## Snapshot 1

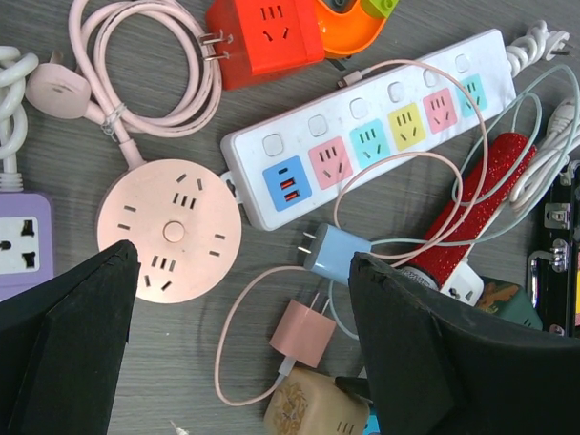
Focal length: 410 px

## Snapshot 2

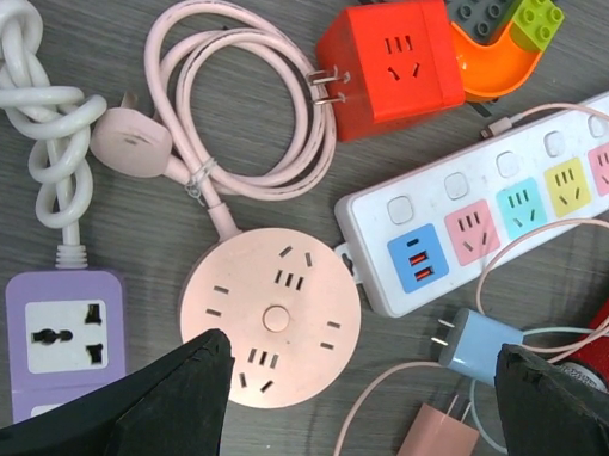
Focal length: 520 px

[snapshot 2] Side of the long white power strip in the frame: right.
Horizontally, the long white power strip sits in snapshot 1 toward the right.
